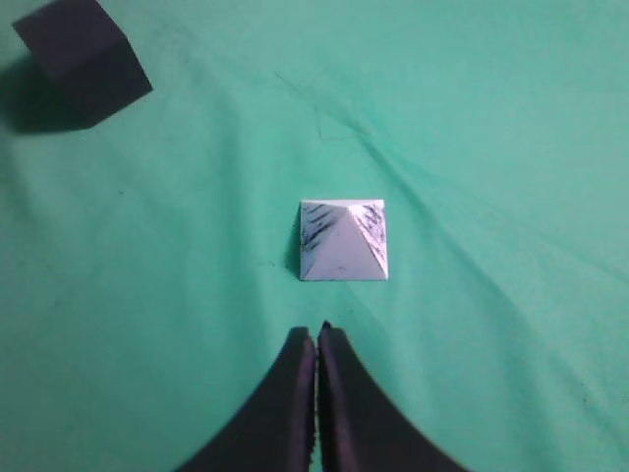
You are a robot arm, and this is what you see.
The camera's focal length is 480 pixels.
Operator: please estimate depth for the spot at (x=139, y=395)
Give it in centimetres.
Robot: 30.3 cm
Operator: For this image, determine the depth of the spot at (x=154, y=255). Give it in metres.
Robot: 0.336 m
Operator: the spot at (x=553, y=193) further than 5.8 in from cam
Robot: yes
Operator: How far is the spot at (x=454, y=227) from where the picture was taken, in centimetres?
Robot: 34.7 cm
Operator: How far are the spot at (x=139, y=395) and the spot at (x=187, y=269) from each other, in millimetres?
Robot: 83 mm
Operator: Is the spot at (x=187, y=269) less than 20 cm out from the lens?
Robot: no
